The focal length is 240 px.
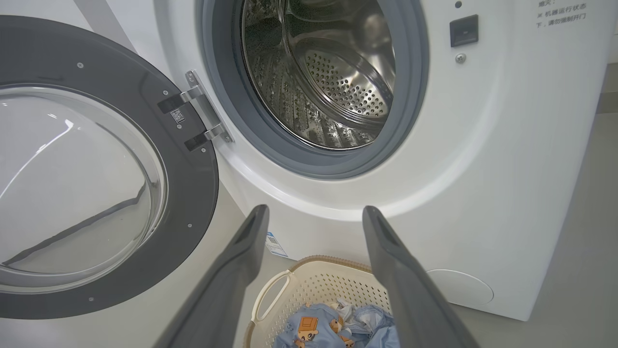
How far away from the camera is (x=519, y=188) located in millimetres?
231

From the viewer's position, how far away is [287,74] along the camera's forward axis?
0.619m

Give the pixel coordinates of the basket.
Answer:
[309, 285]

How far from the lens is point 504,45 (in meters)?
0.180

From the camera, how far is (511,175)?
0.744 feet

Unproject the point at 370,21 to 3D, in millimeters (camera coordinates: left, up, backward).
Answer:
(-132, 319, -495)

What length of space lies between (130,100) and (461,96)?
42.7cm

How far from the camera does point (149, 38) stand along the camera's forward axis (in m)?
0.371

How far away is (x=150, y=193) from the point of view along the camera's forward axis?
39.0 cm

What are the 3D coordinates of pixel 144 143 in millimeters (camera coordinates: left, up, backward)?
(253, 47, -366)

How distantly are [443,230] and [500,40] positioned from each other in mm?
224

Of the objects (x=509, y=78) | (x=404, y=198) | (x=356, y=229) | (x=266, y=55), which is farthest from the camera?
(x=266, y=55)

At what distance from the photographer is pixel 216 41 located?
343 millimetres

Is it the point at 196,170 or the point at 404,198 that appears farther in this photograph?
the point at 196,170

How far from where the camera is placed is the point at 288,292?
1.458 feet

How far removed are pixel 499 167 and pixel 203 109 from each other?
42.5cm

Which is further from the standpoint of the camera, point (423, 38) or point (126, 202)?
point (126, 202)

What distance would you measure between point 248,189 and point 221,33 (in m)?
0.289
